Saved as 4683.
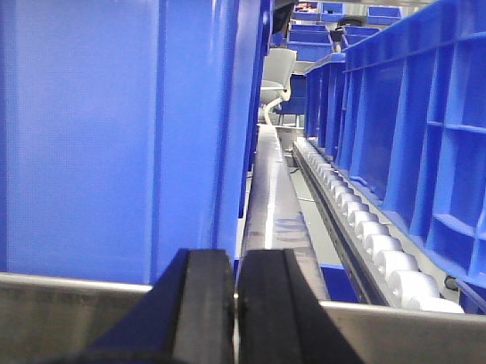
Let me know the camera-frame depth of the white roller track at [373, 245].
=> 0.377 m
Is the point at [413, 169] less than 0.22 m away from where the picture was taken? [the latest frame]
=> no
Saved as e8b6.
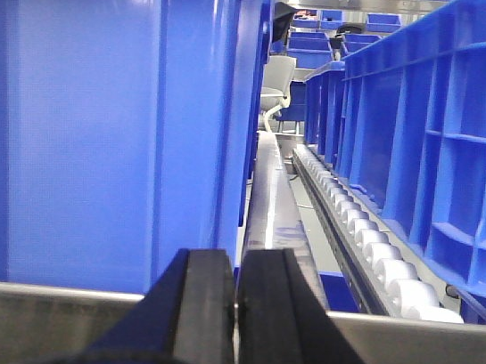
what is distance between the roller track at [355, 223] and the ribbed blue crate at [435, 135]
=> 0.193 m
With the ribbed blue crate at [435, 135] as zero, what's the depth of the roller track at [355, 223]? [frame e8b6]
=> 0.180 m
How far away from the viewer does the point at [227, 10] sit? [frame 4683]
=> 0.192 m
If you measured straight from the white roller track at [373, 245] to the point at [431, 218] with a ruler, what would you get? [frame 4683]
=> 0.101 m
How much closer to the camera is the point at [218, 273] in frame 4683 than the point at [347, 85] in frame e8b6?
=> 0.487 m
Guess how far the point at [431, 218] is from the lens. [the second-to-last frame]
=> 0.282 m
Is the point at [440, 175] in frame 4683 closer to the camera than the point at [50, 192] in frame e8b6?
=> no
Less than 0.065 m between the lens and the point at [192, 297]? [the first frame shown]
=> no
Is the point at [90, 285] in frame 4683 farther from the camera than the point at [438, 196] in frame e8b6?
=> no
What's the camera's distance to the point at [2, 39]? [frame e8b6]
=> 0.184 m
